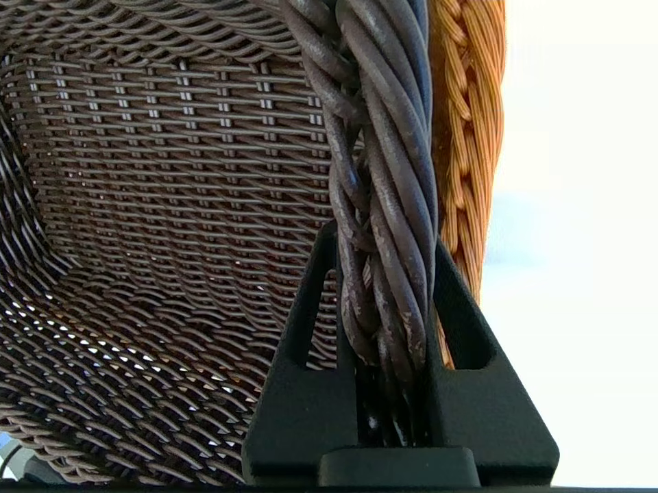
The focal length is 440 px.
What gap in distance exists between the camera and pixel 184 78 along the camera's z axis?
0.664 ft

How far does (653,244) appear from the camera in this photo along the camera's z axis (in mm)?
216

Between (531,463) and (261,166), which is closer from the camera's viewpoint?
(531,463)

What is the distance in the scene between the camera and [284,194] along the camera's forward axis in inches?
8.07

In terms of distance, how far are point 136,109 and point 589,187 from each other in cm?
22.8

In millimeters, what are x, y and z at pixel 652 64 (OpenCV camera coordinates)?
(140, -79, 190)

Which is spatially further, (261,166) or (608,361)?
(608,361)

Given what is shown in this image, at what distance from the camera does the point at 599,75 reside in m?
0.199

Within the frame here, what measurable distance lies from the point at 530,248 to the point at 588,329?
0.188ft

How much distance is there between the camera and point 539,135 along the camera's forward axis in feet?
0.716

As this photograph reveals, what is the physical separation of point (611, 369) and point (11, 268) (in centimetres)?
35.4

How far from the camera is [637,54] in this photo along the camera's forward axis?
0.190 m

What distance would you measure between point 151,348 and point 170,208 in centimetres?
7.3

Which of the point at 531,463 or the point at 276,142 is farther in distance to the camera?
the point at 276,142

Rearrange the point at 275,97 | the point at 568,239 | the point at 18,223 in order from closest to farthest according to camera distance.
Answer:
1. the point at 275,97
2. the point at 568,239
3. the point at 18,223

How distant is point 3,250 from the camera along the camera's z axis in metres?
0.259

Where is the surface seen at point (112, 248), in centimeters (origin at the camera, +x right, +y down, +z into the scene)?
(-12.8, 0.1, 26.1)

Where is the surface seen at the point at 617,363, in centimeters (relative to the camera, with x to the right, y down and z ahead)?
(16.3, 6.6, 24.6)

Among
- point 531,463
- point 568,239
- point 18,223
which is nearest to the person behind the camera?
point 531,463

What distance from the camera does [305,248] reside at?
0.208m

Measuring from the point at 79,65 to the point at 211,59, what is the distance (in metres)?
0.081

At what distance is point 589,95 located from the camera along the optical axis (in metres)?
0.203

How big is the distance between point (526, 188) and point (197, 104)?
17.0 centimetres
